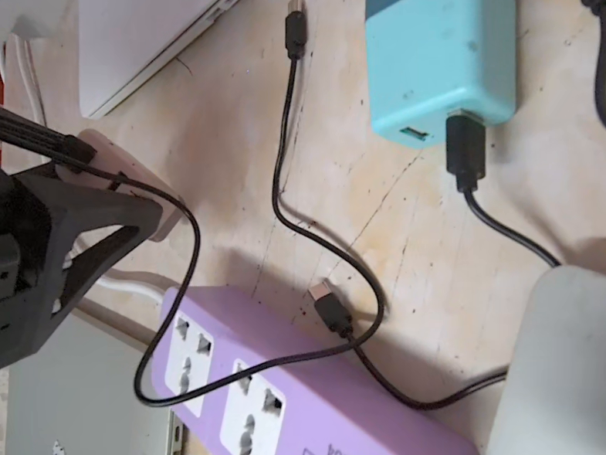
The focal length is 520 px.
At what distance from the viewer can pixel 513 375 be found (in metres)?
0.131

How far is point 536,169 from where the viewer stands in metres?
0.146

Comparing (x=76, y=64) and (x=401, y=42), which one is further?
(x=76, y=64)

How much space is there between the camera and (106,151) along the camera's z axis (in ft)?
0.852

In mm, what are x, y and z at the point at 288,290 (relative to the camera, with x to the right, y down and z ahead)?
(-5, 26, 229)

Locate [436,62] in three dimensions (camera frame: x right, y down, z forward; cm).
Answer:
(3.8, -4.2, 14.6)

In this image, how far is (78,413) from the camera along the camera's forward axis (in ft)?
1.233

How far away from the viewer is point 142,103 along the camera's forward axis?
0.357 metres

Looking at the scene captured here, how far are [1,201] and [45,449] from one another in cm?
31.0

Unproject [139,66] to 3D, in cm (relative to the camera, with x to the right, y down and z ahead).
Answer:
(-8.9, -8.3, 33.0)

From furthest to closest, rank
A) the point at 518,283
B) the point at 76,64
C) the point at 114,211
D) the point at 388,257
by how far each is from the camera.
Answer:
the point at 76,64 → the point at 114,211 → the point at 388,257 → the point at 518,283

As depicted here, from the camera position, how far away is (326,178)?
8.55 inches

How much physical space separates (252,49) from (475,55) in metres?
0.147

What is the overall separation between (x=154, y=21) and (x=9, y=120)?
10.8 centimetres

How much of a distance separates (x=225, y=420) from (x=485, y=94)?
14.4 cm

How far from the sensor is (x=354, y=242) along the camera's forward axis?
0.201m

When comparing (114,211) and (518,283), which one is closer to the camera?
(518,283)

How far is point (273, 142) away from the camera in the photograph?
0.246 m

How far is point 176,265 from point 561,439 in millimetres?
234

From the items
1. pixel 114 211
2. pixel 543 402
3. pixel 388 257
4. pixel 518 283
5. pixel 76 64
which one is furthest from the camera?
pixel 76 64

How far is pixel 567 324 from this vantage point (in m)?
0.121

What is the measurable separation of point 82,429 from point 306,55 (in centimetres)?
28.3

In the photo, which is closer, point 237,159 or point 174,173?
point 237,159
